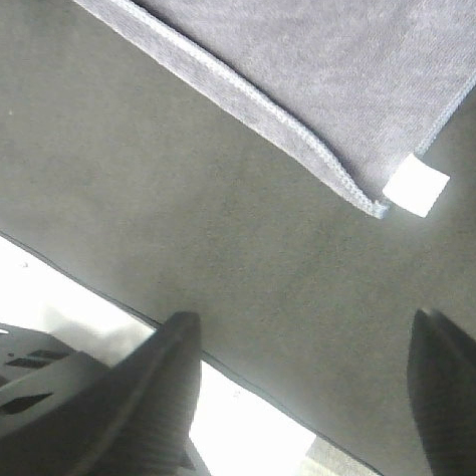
If this image were mirrored left-to-right, would the tag located at (416, 186) then be to the right or left of the hem? Format: JSON
Answer: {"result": "left"}
Viewed from the camera, which direction does the hem move if it trades places with the tag located at (416, 186): right or left? Format: JSON
Answer: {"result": "right"}
